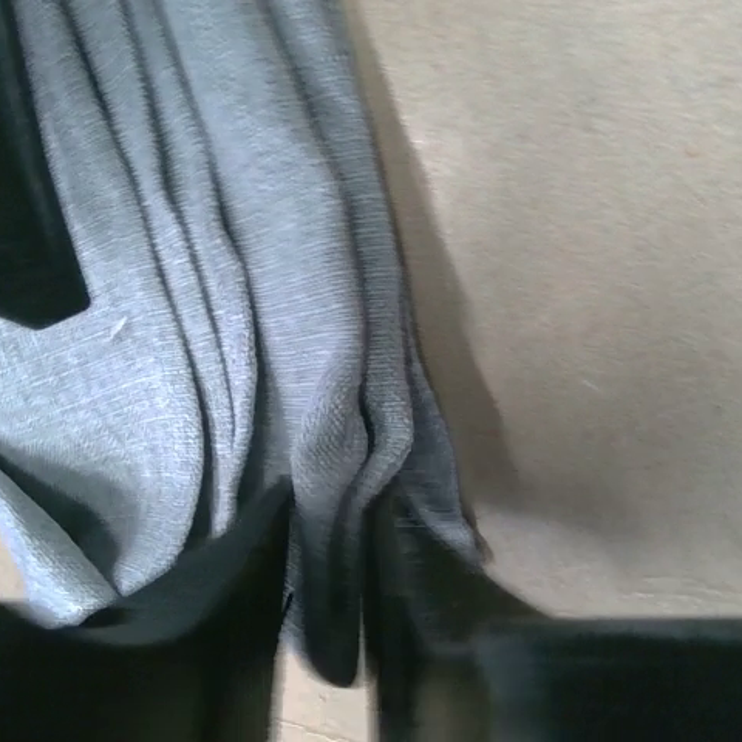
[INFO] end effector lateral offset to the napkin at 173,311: Left 3.9 cm.
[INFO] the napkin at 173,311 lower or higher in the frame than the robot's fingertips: Higher.
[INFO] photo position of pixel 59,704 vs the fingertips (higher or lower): Lower.
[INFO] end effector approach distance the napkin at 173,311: 3.5 cm.
